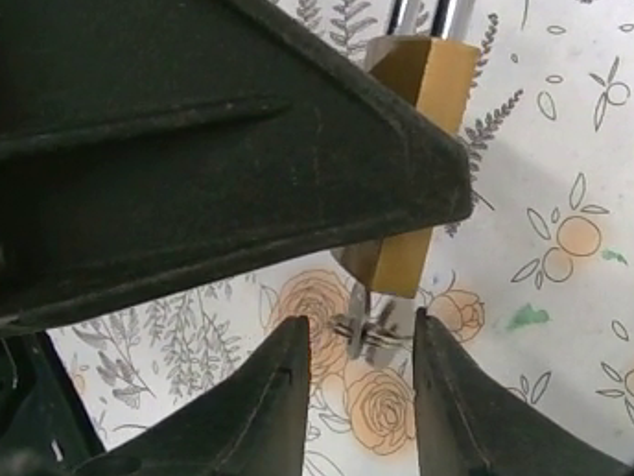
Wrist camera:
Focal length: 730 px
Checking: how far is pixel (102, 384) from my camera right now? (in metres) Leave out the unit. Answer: 0.323
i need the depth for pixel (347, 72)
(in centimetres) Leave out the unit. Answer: 10.9
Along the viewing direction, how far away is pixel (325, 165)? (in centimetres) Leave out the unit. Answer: 11.3
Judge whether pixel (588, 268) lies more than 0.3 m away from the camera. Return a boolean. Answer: False
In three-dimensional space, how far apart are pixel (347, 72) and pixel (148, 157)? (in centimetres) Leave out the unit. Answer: 3.2
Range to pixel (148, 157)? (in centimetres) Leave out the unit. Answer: 10.8
